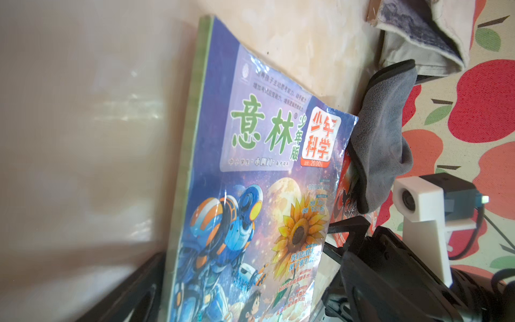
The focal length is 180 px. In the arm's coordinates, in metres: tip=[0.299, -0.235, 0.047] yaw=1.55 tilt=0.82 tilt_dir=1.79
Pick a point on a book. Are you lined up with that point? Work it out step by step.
Book: pixel (265, 140)
Going straight down, the gripper lands at: (231, 241)
Offset right in the image ≈ 0.027 m
Offset up in the image ≈ 0.054 m
Image right, in the arm's axes = (cos(yaw), sin(yaw)) = (cos(1.55), sin(1.55)) = (0.021, 1.000)
Image up, in the arm's axes = (-sin(yaw), cos(yaw)) = (-1.000, 0.021)
Move = offset right × image right + offset up × image up = 0.027 × (0.021, 1.000) + 0.054 × (-1.000, 0.021) = (-0.053, 0.028) m
Target = tip + move = (0.299, -0.235) + (-0.053, 0.028) = (0.246, -0.207) m
Length of the move = √((-0.053)² + 0.028²) = 0.060 m
Lined up (within 0.02 m)? 0.060 ≥ 0.02, so no
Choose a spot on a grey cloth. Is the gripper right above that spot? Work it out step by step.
Grey cloth: pixel (379, 151)
Going straight down, the gripper lands at: (231, 241)
Offset right in the image ≈ 0.335 m
Offset up in the image ≈ -0.010 m (measured in the arm's xy plane; from this camera angle, the point appears above the landing spot)
Image right, in the arm's axes = (cos(yaw), sin(yaw)) = (cos(1.55), sin(1.55)) = (0.021, 1.000)
Image up, in the arm's axes = (-sin(yaw), cos(yaw)) = (-1.000, 0.021)
Move = offset right × image right + offset up × image up = 0.335 × (0.021, 1.000) + (-0.010) × (-1.000, 0.021) = (0.017, 0.335) m
Target = tip + move = (0.299, -0.235) + (0.017, 0.335) = (0.316, 0.100) m
Length of the move = √(0.017² + 0.335²) = 0.335 m
Lined up (within 0.02 m)? 0.335 ≥ 0.02, so no
